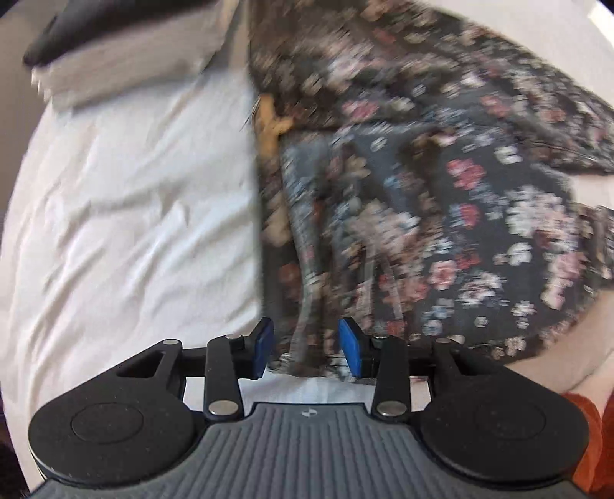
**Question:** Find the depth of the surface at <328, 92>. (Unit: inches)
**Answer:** 7.8 in.

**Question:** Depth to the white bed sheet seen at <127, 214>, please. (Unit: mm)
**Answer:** 189 mm.

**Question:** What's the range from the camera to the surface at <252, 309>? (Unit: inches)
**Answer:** 7.1 in.

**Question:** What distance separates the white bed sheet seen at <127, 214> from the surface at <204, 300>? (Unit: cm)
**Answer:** 9.6 cm.

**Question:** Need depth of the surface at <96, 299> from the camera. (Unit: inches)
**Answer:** 7.0 in.

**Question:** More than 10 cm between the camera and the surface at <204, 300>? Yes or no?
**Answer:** Yes.

